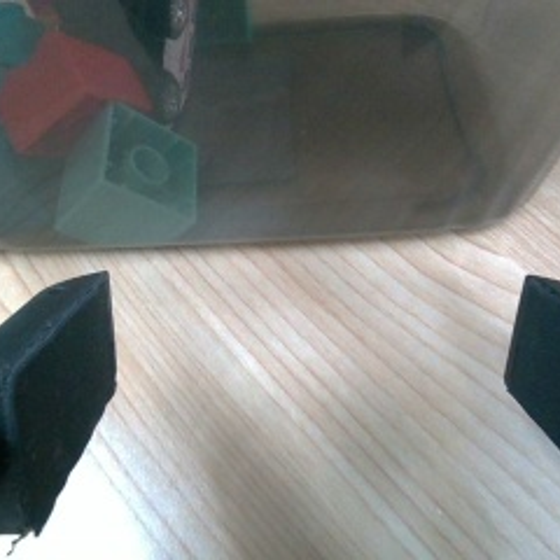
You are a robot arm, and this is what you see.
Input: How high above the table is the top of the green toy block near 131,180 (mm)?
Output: 54 millimeters
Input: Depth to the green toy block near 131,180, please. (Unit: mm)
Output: 131 millimeters
